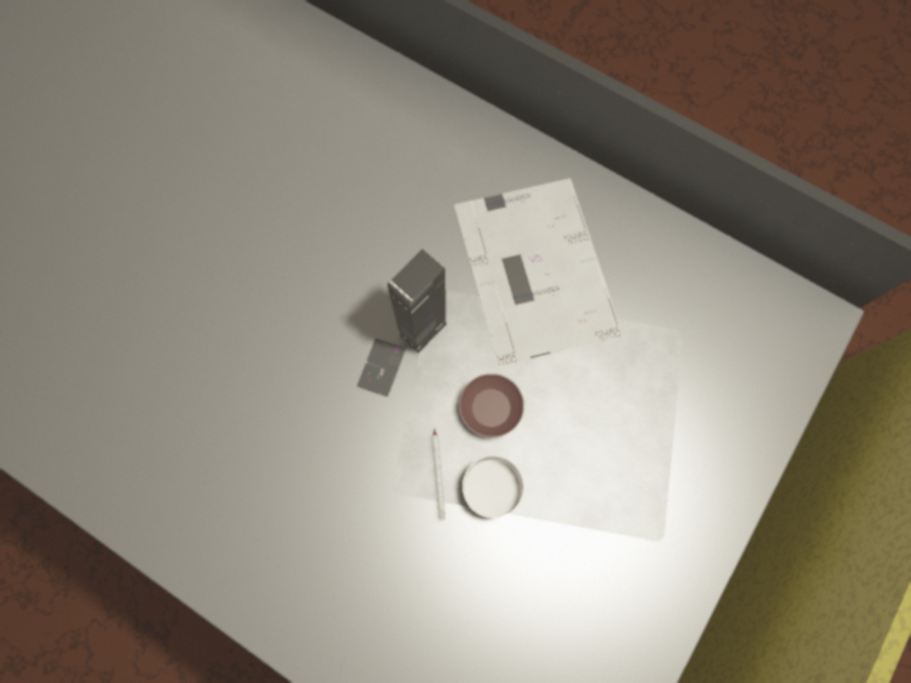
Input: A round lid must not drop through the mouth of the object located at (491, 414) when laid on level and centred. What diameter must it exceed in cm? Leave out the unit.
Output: 9.7
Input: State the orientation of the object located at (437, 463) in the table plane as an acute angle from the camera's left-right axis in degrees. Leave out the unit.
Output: 85
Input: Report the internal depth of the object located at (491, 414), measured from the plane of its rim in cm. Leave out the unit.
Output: 2.2
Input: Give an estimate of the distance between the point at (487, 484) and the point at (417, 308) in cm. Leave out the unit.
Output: 31.2
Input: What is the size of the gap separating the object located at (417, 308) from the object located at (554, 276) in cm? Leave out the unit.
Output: 6.5
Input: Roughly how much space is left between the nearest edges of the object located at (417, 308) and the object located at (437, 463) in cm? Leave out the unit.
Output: 12.4
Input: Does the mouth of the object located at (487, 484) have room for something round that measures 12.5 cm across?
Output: no
